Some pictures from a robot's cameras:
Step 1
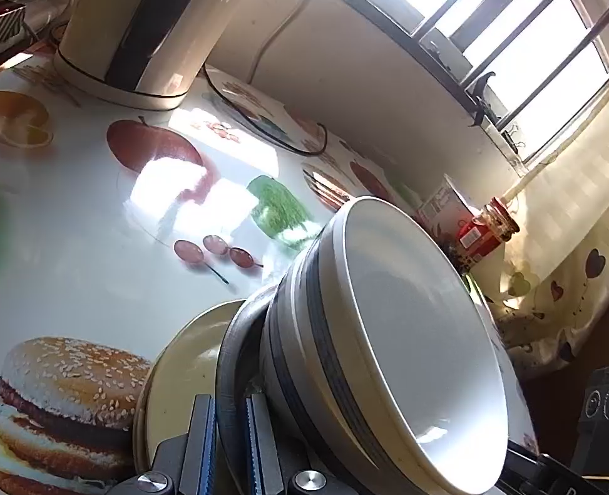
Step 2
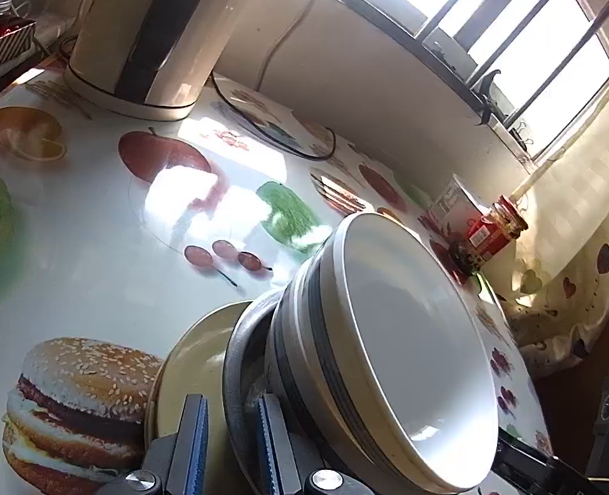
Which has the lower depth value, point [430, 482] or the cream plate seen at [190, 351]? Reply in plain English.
Point [430, 482] is nearer the lens.

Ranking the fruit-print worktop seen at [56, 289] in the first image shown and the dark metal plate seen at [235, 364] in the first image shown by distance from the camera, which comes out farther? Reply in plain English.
That's the fruit-print worktop.

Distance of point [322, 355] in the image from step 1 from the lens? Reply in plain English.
I'd estimate 94 mm.

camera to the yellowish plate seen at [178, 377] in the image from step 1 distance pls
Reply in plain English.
I'd say 137 mm.

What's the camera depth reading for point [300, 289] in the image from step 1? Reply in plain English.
The depth is 107 mm.

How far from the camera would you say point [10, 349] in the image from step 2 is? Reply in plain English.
Estimated at 133 mm.

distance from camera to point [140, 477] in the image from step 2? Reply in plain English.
66 mm from the camera.

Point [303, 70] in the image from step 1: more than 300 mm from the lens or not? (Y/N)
Y

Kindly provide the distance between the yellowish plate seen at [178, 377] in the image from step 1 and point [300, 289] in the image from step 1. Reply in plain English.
My estimate is 68 mm.

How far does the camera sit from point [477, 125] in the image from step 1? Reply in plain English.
Its depth is about 695 mm.

